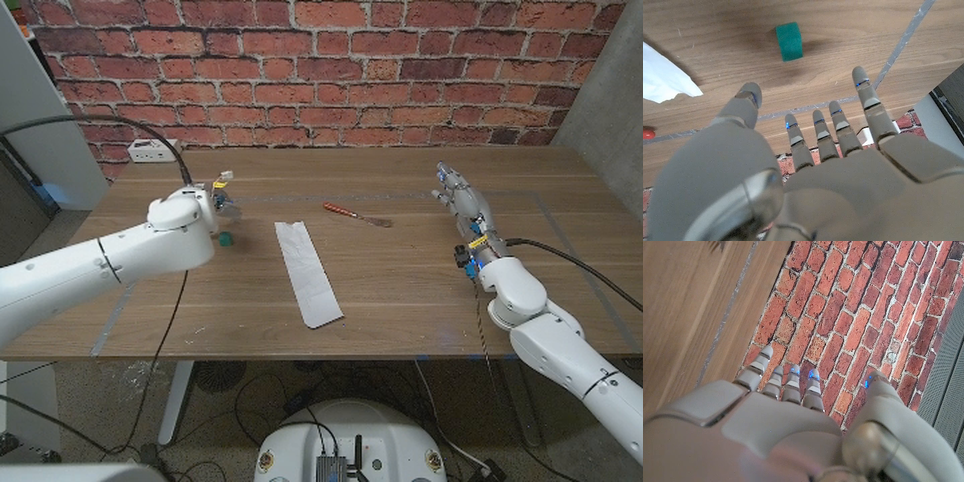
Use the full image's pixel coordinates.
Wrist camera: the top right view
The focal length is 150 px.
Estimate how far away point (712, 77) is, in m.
0.204
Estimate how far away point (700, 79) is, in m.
0.201
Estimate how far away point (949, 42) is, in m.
0.268
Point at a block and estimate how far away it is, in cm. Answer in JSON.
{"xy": [788, 41], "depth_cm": 16.2}
